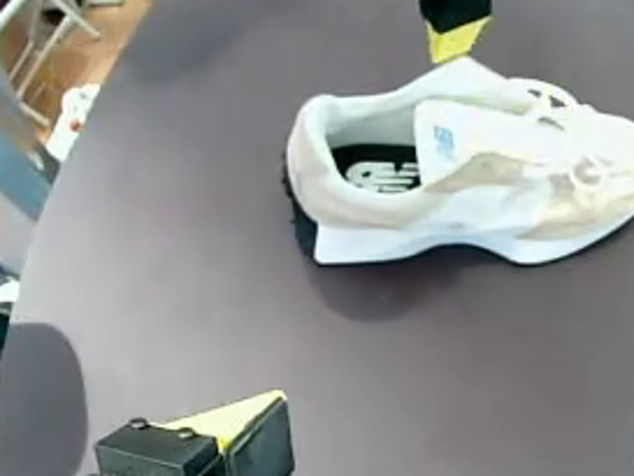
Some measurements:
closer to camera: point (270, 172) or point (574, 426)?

point (574, 426)

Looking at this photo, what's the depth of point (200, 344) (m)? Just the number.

0.362

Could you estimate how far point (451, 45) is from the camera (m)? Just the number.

0.217

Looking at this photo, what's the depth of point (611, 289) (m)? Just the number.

0.321

